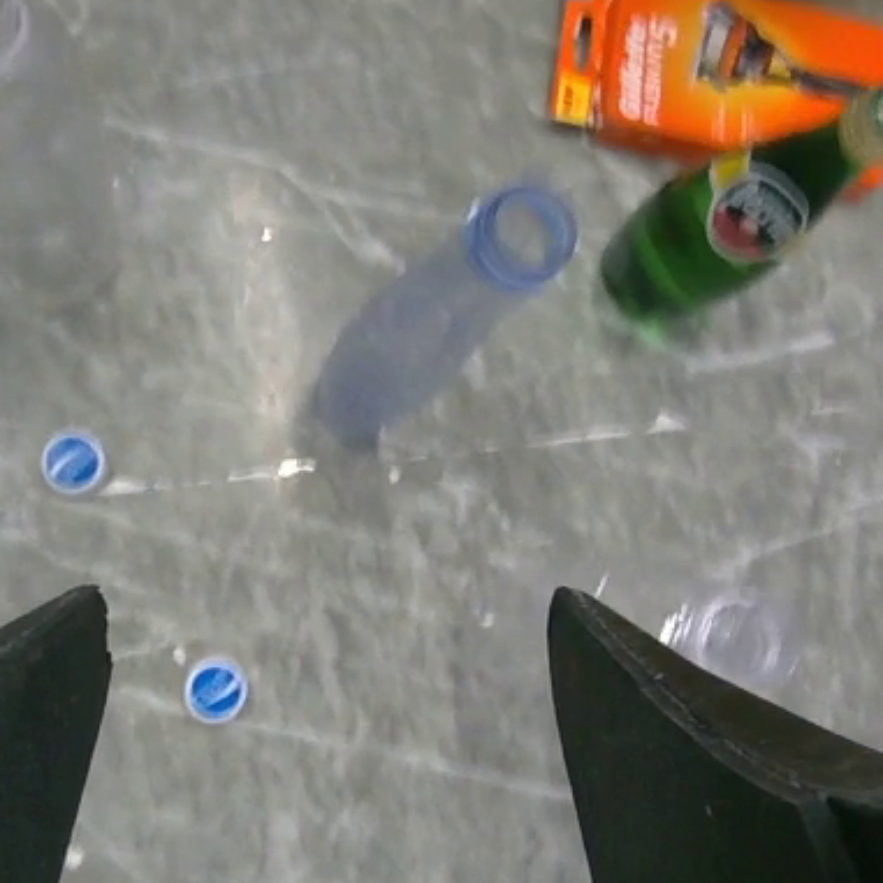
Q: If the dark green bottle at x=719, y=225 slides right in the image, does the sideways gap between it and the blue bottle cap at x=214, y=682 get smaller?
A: no
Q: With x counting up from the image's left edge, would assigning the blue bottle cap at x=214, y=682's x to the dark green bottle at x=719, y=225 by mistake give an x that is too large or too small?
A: too small
